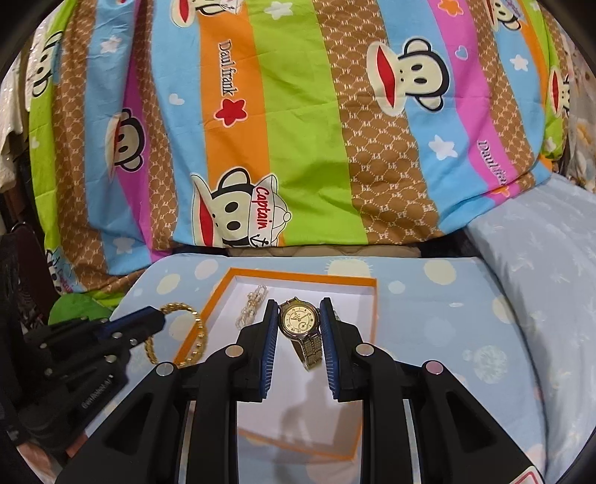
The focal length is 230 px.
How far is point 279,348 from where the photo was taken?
0.25 m

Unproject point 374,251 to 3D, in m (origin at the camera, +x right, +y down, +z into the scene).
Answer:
(0.136, 0.001, 0.405)

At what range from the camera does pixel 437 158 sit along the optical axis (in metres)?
0.37

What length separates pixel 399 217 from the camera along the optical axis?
367 mm

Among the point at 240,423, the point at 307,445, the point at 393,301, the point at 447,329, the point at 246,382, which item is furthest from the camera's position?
the point at 393,301

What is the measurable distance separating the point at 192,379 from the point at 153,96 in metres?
0.65

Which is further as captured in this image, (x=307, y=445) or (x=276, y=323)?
(x=307, y=445)

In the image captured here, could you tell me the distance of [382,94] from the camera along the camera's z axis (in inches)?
14.54

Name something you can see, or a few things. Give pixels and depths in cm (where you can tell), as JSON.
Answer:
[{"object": "gold watch", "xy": [298, 320], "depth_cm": 11.3}, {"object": "gold bangle", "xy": [198, 324]}, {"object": "pale blue pillow", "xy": [548, 268]}]

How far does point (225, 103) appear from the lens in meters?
0.40

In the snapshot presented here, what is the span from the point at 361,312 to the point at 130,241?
0.62 meters

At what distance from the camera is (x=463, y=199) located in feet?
1.07

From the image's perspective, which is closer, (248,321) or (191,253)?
(248,321)

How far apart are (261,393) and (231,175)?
1.430 ft

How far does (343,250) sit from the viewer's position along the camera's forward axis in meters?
0.41

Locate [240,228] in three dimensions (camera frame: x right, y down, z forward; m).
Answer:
(-0.116, -0.044, 0.445)

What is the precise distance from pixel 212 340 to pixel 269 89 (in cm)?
47.2

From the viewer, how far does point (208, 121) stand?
1.322 ft
